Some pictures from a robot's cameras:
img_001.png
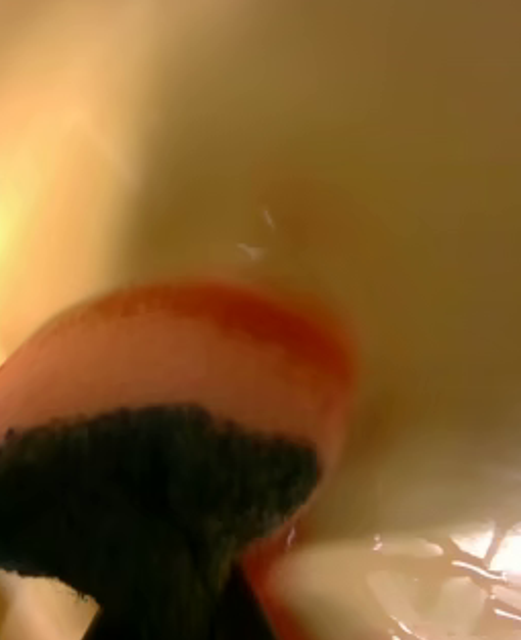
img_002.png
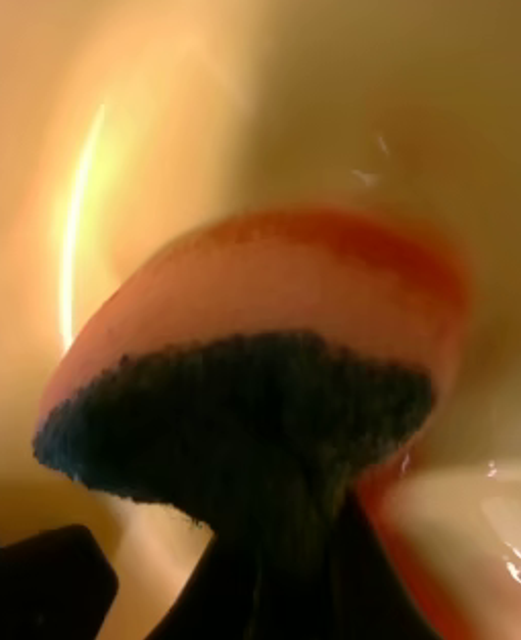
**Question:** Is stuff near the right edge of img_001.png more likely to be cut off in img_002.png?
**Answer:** Yes.

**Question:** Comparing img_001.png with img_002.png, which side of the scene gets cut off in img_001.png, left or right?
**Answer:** Left.

